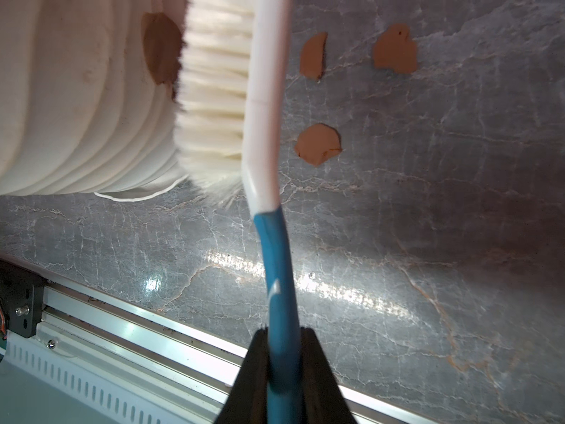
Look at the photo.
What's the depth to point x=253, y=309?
Approximately 0.214 m
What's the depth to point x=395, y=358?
Approximately 0.186 m
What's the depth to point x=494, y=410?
Approximately 0.171 m
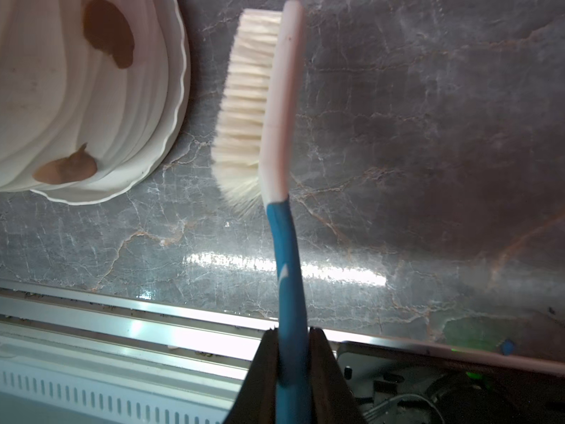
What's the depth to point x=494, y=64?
Approximately 0.157 m
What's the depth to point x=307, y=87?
Approximately 0.186 m
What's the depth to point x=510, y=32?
Approximately 0.154 m
